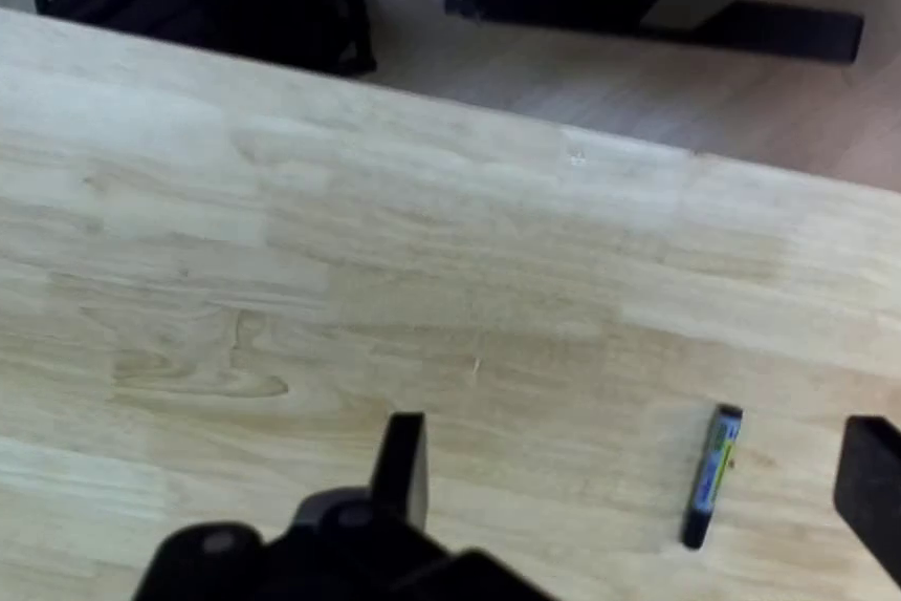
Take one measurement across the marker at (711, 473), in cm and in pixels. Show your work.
Physical size: about 12.7 cm
Endpoints: (691, 549), (730, 406)
Size in pixels = sqrt((730 - 691)^2 + (549 - 406)^2) = 148 px
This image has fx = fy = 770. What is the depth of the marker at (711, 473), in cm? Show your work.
Depth = focal length * physical size / size in pixels = 770 * 12.7 / 148 = 66.1 cm
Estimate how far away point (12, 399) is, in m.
0.646
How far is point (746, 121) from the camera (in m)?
1.286
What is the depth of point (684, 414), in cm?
62.5
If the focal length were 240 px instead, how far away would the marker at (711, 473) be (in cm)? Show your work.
Depth = focal length * physical size / size in pixels = 240 * 12.7 / 148 = 20.6 cm
